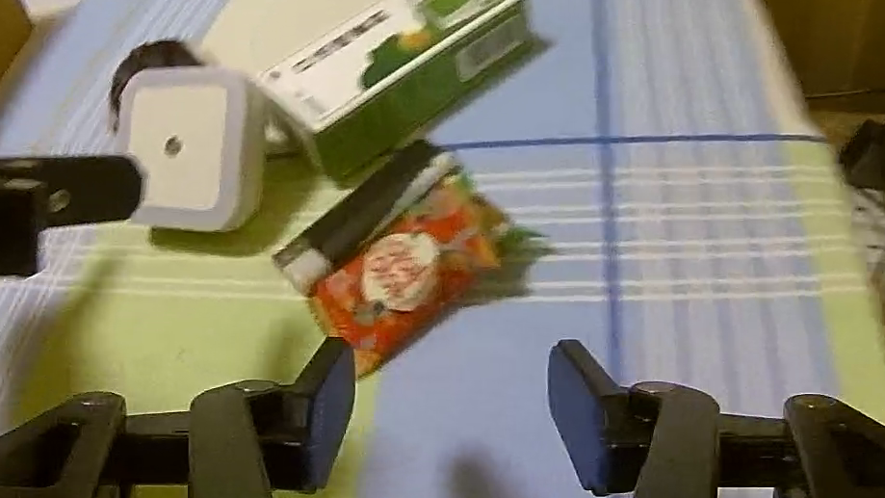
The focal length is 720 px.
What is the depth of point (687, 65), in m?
0.31
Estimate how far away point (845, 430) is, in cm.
7.7
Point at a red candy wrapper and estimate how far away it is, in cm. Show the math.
Pixel: (431, 253)
Edges: (379, 236), (441, 310)
Size in pixels = √((441 − 379)² + (310 − 236)²) = 97 px
True size ≈ 3.3 cm
Depth = focal length × true size / size in pixels = 720 × 3.3 / 97 = 24.5 cm
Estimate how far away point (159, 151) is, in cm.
27.6
